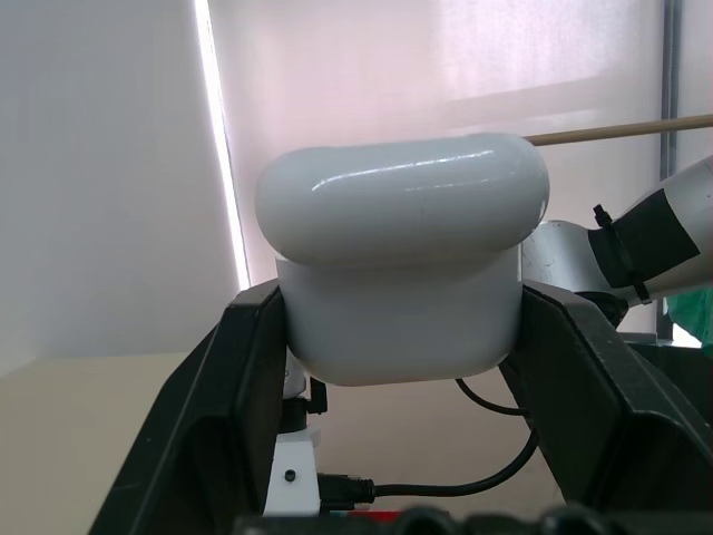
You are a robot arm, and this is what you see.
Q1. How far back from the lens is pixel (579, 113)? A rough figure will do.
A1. approx. 96 cm

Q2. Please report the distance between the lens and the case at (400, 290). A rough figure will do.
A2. approx. 9 cm

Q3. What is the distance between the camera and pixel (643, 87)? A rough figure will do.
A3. approx. 94 cm

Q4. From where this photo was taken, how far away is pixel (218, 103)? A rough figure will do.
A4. approx. 106 cm

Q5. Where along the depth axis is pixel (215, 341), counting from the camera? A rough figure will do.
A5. approx. 7 cm

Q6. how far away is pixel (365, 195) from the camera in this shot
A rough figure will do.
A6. approx. 7 cm

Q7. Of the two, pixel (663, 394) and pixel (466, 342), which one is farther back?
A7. pixel (466, 342)

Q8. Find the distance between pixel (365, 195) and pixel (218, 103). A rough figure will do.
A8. approx. 112 cm

